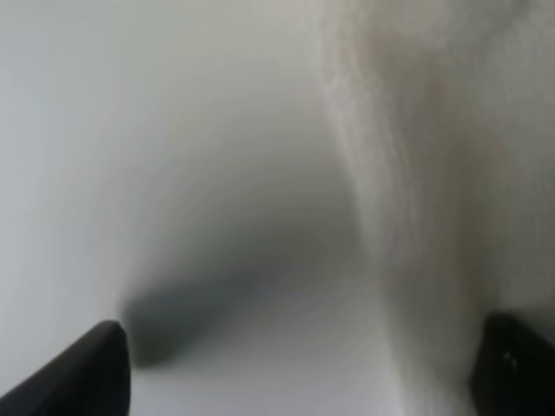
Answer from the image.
sensor-to-point x=27, y=220 distance: 11.6 cm.
sensor-to-point x=552, y=57 distance: 9.8 cm.
sensor-to-point x=311, y=117 distance: 10.6 cm.
sensor-to-point x=227, y=376 distance: 12.4 cm.
sensor-to-point x=61, y=211 distance: 11.5 cm.
sensor-to-point x=51, y=328 distance: 12.3 cm.
